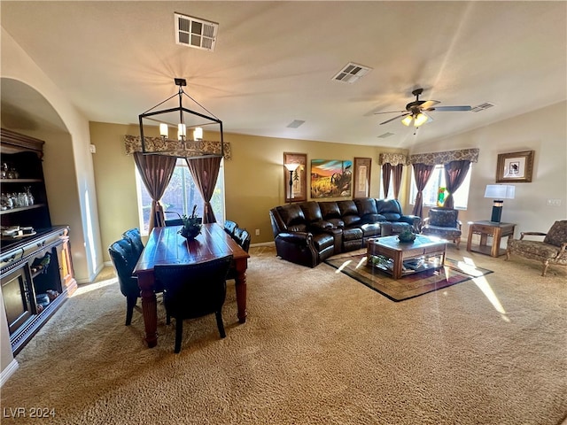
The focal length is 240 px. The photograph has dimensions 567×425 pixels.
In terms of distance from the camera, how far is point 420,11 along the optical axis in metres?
2.07

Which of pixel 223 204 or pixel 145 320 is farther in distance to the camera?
pixel 223 204

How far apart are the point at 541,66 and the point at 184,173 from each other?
5.76 meters

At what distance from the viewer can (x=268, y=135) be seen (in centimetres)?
516

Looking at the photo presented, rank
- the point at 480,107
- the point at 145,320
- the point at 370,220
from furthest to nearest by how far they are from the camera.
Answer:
1. the point at 370,220
2. the point at 480,107
3. the point at 145,320

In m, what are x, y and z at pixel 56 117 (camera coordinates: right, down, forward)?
(-2.77, -1.16, 2.86)

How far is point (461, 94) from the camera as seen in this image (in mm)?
3748

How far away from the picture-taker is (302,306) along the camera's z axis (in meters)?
2.82

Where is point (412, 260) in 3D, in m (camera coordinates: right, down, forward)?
(2.23, 0.84, 4.07)

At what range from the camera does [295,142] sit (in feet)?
18.2

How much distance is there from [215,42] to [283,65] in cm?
80

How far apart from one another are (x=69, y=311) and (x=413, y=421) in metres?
3.58

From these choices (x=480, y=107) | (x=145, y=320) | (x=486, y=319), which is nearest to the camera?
(x=145, y=320)

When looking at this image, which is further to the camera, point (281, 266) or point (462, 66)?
point (281, 266)

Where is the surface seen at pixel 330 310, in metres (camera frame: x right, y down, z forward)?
(0.54, 1.14, 2.74)

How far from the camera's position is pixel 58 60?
2.38 meters

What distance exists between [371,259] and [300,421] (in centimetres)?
296

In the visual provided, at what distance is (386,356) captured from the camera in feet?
6.66

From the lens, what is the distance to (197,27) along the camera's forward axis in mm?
2053

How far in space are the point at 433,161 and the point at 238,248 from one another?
6146 mm

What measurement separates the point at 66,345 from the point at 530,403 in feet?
12.3

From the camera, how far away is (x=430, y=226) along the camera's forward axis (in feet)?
18.2

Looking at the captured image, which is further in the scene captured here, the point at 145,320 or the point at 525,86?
the point at 525,86
